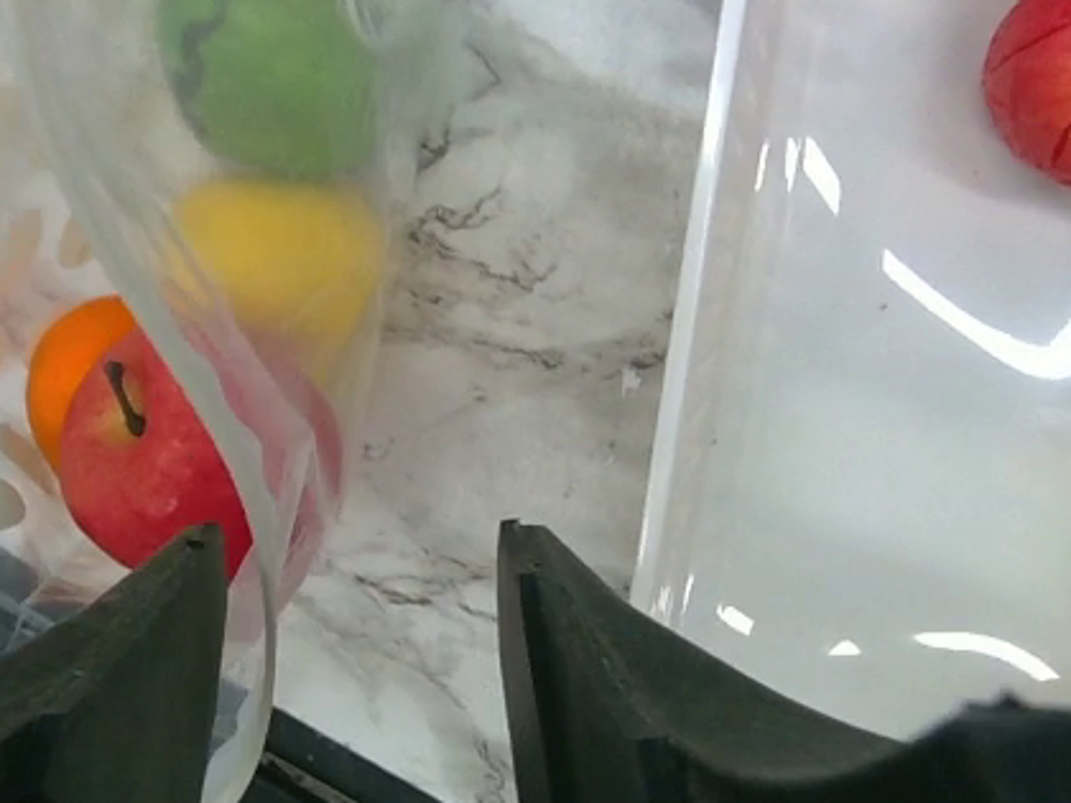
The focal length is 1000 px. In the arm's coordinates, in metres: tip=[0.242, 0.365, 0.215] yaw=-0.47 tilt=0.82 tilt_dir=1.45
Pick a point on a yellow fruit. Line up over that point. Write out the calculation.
Yellow fruit: at (291, 253)
Spot straight below the gripper: (596, 414)
Offset right in the picture ~ -0.079 m
Offset up in the picture ~ 0.053 m
Picture right, in the arm's axes = (cos(yaw), sin(yaw)) = (cos(-0.47), sin(-0.47)) = (0.892, -0.453)
Picture up, in the arm's axes = (-sin(yaw), cos(yaw)) = (0.453, 0.892)
Move = offset right * picture right + offset up * picture up = -0.079 * (0.892, -0.453) + 0.053 * (0.453, 0.892) = (-0.046, 0.083) m
New position = tip + move = (0.242, 0.365) + (-0.046, 0.083) = (0.196, 0.448) m
Length of the move = sqrt((-0.046)**2 + 0.083**2) = 0.095 m
Lined up already (within 0.02 m)? 0.095 >= 0.02, so no
